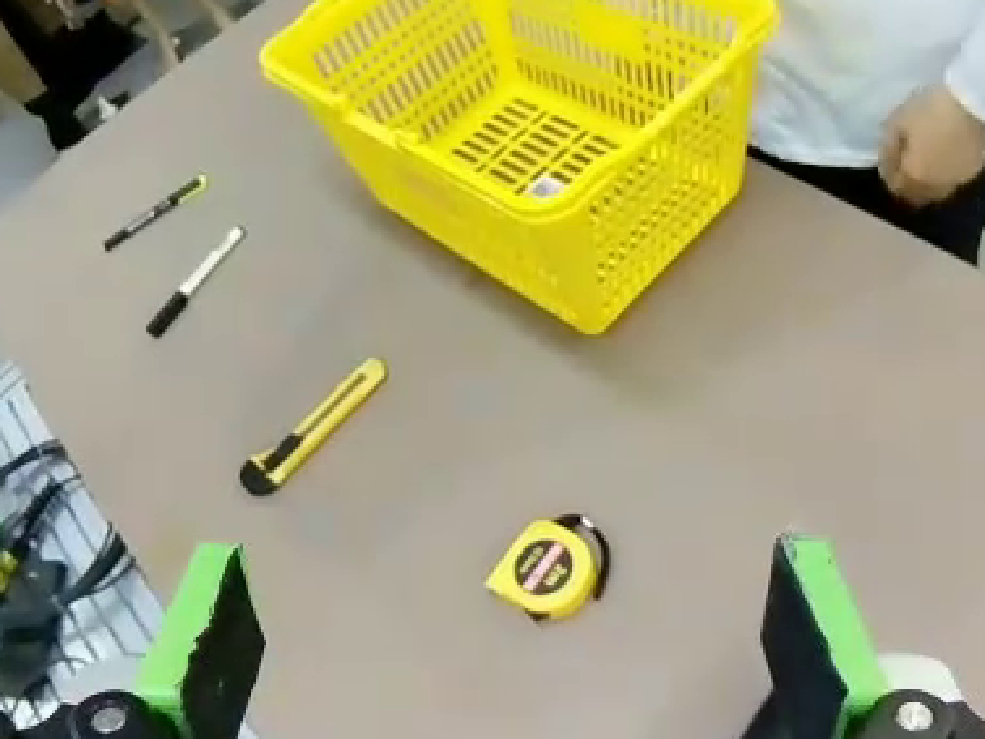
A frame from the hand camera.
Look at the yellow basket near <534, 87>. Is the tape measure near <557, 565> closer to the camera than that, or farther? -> closer
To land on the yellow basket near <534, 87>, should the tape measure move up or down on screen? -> up
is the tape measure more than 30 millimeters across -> yes
